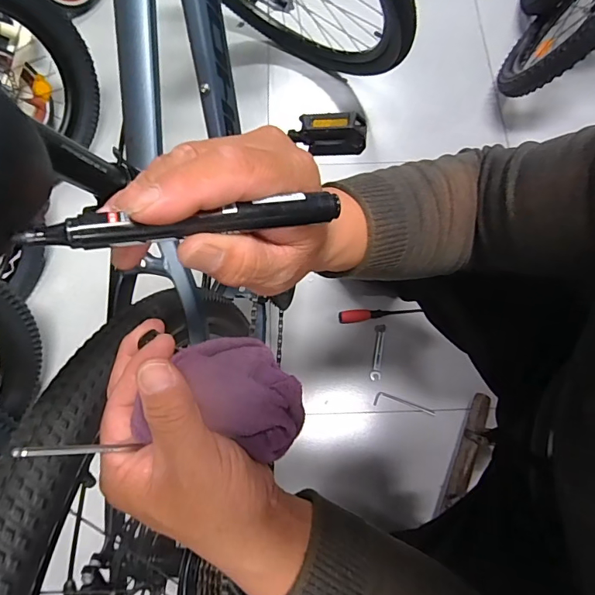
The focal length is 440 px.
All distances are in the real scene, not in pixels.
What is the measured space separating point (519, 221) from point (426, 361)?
24.15 inches

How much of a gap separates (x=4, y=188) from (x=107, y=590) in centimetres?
45.0

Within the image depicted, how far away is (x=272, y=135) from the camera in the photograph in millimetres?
224

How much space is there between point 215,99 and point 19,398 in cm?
66.9

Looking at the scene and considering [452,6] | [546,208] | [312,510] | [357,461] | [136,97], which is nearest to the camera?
[312,510]

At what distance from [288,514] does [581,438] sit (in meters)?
0.23

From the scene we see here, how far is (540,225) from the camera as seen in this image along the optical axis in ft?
1.09

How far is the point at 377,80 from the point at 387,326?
2.173ft

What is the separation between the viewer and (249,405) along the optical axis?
0.820ft

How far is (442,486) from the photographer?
31.96 inches

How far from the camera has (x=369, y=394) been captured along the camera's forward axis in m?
0.90

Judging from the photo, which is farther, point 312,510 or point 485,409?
point 485,409

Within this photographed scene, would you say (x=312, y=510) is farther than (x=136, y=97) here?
No

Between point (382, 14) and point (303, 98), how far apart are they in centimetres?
38.0

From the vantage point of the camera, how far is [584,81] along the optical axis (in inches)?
44.65

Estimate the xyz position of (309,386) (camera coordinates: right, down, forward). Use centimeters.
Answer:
(2.4, 18.1, 89.2)

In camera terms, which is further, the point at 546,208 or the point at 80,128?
the point at 80,128

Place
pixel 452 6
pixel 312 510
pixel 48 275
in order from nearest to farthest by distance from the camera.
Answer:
pixel 312 510 < pixel 48 275 < pixel 452 6

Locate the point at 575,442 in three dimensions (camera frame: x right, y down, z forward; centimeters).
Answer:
(21.6, 11.3, 34.0)

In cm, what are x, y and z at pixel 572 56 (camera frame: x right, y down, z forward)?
(53.4, -46.6, 85.0)

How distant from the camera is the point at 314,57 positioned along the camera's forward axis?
1187 millimetres

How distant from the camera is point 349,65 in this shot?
3.689 feet

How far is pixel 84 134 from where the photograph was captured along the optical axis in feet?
3.45
